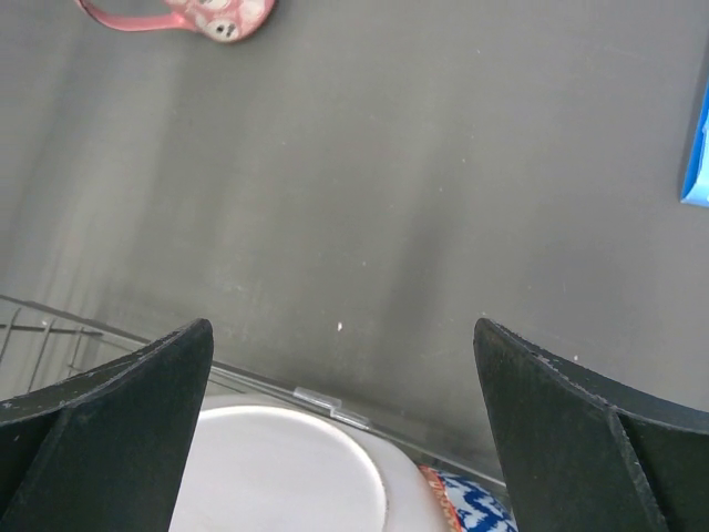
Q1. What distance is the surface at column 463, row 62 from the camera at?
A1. 33.7 cm

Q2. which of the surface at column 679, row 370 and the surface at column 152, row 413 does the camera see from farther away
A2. The surface at column 679, row 370

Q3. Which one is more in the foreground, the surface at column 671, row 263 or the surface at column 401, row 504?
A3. The surface at column 401, row 504

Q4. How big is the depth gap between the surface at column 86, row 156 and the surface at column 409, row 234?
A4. 7.0 cm

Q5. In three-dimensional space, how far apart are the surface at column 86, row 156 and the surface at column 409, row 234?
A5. 30.9 cm

